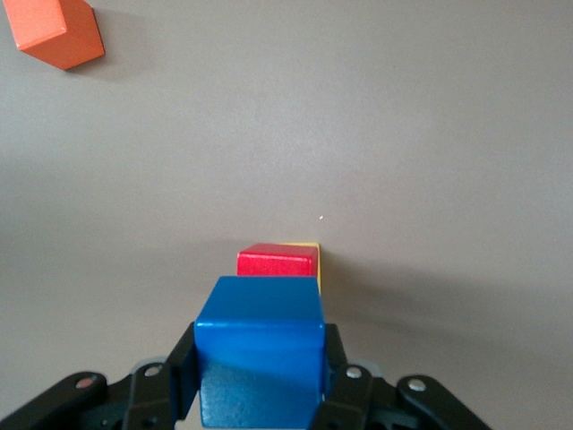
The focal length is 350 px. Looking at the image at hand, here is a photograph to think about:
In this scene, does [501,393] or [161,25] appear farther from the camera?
[161,25]

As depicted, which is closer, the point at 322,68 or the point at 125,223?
the point at 322,68

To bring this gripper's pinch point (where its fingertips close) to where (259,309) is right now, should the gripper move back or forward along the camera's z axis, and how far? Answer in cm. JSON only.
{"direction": "back", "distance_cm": 2.4}

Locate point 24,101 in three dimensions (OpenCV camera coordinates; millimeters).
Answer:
(-265, -115, 345)

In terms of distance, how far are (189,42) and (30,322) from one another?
0.326 meters

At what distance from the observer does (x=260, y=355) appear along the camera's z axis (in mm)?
133

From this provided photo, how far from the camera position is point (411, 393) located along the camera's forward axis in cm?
10.2

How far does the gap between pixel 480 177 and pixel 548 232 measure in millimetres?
71

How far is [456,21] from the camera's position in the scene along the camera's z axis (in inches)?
11.26

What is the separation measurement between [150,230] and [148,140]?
86 mm

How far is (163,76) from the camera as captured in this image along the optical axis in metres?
0.323

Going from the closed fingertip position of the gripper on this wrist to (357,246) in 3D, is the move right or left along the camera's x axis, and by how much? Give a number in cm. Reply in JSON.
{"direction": "right", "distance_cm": 7.2}

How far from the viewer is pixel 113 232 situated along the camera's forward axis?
0.339 metres

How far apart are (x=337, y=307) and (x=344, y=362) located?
0.633 feet

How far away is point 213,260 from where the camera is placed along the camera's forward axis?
0.326 m

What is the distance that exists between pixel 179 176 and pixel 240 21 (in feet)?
0.496

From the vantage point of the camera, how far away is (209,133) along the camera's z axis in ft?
1.050

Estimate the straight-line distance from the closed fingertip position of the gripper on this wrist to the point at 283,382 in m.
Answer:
0.032

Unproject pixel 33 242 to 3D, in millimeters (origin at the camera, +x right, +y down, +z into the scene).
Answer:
(-262, 27, 352)

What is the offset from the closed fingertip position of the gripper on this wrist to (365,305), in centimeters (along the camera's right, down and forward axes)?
(7.9, 2.0, 14.5)

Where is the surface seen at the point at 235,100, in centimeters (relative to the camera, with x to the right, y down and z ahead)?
(-4.9, -10.5, 31.5)

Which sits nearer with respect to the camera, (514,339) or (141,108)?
(514,339)

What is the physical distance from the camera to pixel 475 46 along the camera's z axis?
28.5cm

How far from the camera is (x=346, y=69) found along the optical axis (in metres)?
0.301

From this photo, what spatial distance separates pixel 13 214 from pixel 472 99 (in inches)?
17.81
